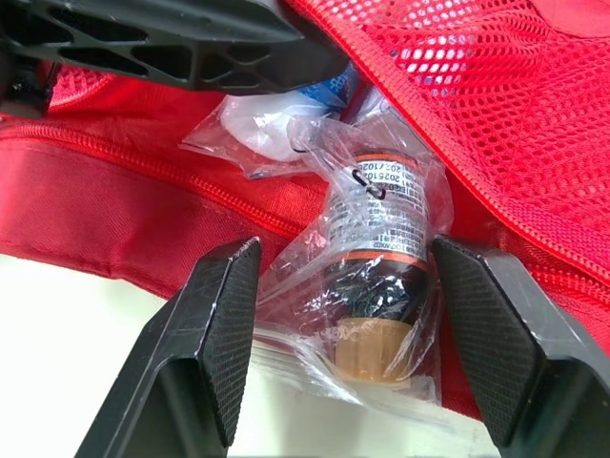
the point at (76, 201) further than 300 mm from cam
No
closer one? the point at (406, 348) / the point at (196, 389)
The point at (196, 389)
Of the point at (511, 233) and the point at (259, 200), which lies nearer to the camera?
The point at (511, 233)
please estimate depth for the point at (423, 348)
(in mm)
92 mm
